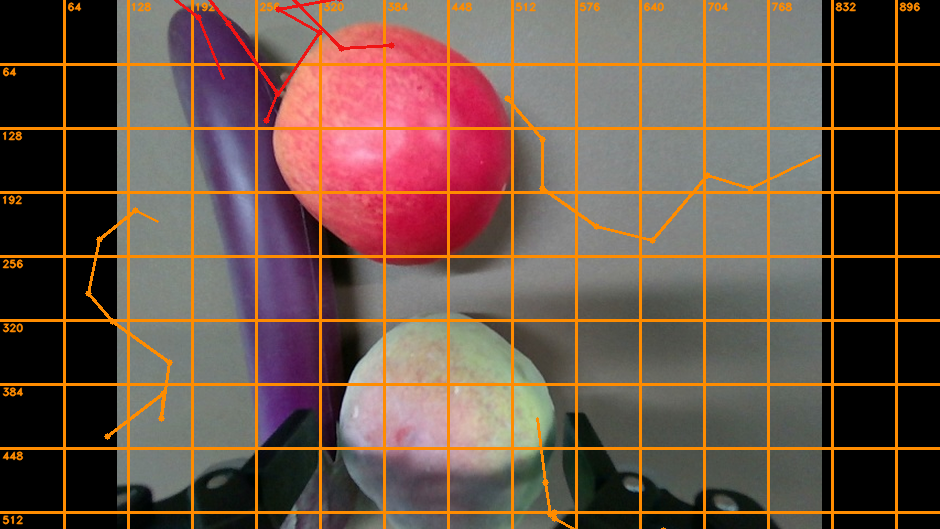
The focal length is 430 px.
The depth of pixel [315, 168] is 4.8 inches.
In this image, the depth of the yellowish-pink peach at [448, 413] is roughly 4.9 inches.
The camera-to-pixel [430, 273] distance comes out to 7.4 inches.
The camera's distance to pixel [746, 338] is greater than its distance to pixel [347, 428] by 1.3 inches.
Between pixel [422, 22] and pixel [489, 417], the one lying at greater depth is pixel [422, 22].
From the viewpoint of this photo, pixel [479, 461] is 4.8 inches away.
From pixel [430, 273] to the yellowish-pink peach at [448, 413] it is 3.0 inches.
